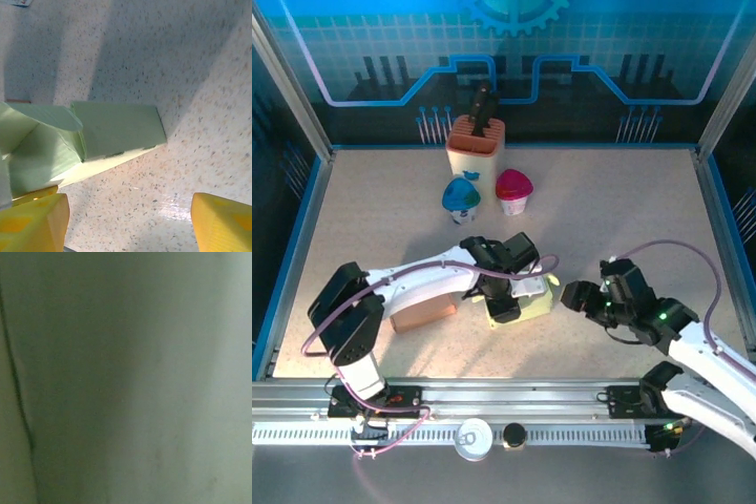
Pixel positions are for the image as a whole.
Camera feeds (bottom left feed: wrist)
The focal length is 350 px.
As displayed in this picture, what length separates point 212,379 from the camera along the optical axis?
0.161 ft

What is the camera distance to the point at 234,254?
0.142 feet

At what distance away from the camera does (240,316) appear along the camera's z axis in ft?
0.15

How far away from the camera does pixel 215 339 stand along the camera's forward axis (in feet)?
0.15

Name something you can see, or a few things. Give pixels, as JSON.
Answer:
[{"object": "box wall", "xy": [153, 353]}]
